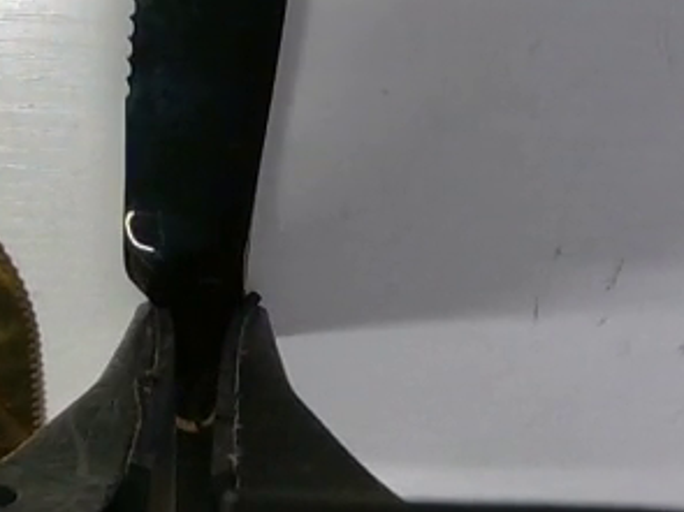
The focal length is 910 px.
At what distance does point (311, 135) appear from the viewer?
128mm

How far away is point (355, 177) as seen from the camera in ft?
0.44

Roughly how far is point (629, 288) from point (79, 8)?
0.318 ft

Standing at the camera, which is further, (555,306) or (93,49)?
(555,306)

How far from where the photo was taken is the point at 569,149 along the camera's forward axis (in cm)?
13.5

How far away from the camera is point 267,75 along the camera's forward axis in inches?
4.51

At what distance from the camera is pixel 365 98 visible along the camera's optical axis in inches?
4.95

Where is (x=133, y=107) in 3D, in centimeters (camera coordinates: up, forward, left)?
(1.9, 11.4, 2.7)

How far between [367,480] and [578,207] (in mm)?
73

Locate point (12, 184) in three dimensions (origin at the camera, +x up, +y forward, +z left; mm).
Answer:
(10, 128, 48)

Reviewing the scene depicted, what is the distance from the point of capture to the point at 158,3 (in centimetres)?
10.5

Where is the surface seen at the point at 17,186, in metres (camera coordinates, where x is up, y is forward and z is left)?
(0.010, 0.129, 0.048)

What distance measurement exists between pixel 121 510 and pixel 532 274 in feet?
0.31

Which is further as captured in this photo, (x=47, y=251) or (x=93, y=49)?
(x=47, y=251)

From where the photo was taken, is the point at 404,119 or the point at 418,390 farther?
the point at 418,390

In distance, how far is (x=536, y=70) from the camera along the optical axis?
0.412 feet

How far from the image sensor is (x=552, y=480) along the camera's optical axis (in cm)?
18.5

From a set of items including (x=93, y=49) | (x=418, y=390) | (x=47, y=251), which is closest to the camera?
(x=93, y=49)

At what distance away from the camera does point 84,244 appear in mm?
137

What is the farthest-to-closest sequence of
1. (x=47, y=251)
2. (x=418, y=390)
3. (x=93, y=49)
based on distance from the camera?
(x=418, y=390) > (x=47, y=251) > (x=93, y=49)

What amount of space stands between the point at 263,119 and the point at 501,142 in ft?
0.12

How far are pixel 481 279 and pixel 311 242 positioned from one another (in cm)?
2.9
